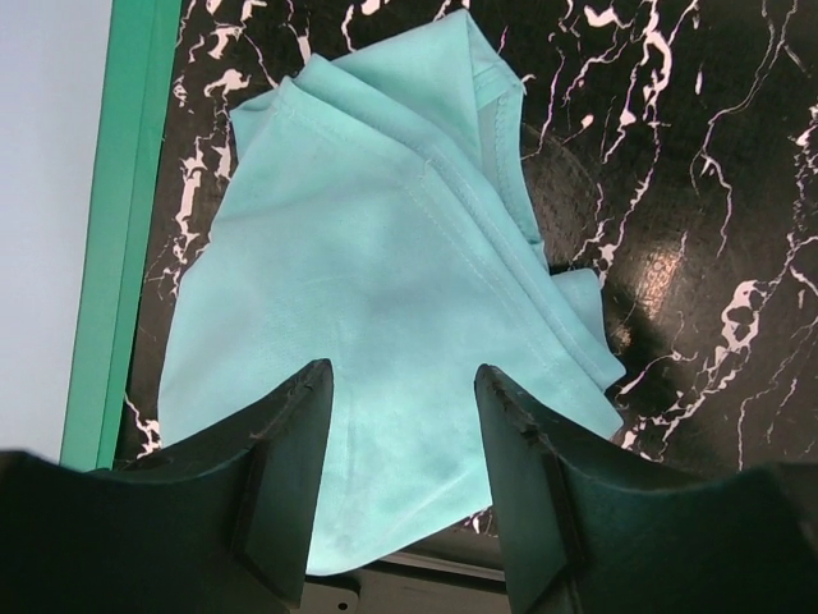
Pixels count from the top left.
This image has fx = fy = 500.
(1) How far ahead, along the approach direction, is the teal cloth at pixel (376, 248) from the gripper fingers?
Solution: About 78 millimeters along the axis.
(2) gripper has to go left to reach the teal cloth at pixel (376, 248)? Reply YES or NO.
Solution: YES.
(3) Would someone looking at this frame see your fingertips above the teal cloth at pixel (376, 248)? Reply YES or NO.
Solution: NO.
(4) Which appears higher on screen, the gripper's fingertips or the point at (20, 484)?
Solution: The gripper's fingertips are higher in the frame.
